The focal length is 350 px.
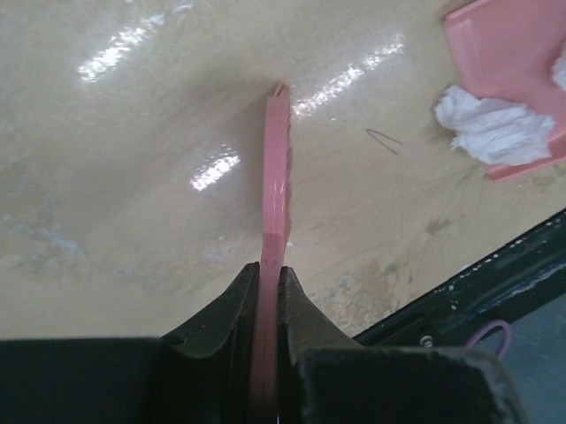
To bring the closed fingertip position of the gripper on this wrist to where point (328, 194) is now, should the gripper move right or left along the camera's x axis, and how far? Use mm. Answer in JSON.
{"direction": "right", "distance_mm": 40}

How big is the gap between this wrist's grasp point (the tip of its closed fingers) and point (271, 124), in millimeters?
66

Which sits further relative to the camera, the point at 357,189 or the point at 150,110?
the point at 357,189

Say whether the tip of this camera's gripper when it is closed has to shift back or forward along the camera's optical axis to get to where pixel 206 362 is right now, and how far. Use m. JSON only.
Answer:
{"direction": "back", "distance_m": 0.097}

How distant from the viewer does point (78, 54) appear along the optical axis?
0.201 m

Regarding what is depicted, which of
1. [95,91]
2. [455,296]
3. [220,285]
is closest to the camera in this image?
[95,91]

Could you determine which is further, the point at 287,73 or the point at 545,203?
the point at 545,203

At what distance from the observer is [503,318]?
385 mm

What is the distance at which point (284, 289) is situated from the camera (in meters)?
0.112

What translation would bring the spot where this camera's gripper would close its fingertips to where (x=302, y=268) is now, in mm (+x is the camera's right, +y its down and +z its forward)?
(21, 23, 161)

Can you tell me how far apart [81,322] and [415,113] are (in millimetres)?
323

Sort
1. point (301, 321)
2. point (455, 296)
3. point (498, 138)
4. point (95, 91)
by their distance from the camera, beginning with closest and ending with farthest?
1. point (301, 321)
2. point (95, 91)
3. point (498, 138)
4. point (455, 296)

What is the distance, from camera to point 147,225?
0.262 m

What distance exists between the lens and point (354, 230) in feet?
0.981

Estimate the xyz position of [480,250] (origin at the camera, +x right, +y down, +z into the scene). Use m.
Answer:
(0.190, 0.035, 0.339)

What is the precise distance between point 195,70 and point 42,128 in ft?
0.343

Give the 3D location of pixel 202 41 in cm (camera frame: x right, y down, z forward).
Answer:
(-5.3, -10.6, 20.9)

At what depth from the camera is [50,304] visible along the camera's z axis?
0.279 m

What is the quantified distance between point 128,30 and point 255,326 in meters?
0.190

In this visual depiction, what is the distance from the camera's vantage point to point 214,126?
0.236 meters

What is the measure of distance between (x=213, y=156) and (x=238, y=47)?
0.243 ft

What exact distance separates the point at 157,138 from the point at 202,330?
0.186 m

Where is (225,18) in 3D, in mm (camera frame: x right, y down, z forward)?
(-38, -118, 206)

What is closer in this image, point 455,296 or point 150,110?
point 150,110

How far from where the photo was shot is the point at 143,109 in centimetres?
22.2

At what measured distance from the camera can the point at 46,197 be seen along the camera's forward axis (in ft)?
0.780

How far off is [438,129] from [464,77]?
1.58 inches
